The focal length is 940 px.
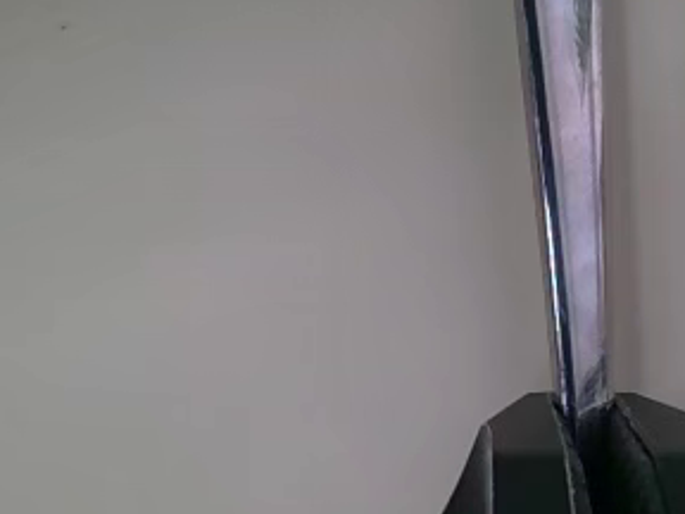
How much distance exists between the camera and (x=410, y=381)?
0.10m

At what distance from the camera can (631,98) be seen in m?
0.10

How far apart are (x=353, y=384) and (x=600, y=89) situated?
0.130 ft

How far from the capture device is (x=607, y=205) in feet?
0.31

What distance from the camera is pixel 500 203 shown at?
9.7 centimetres

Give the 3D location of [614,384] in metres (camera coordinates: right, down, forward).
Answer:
(0.028, 0.013, 0.095)

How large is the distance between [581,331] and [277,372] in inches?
1.30

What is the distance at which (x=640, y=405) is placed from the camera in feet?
0.28

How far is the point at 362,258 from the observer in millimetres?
100

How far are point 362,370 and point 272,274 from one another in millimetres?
14

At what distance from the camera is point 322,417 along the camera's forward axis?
0.10m

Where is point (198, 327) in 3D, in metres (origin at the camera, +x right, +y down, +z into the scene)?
(-0.016, 0.008, 0.106)

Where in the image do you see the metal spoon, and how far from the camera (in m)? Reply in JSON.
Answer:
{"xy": [548, 84], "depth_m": 0.095}

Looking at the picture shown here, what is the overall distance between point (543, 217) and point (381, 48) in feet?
0.08

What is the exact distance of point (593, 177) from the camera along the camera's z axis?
95mm
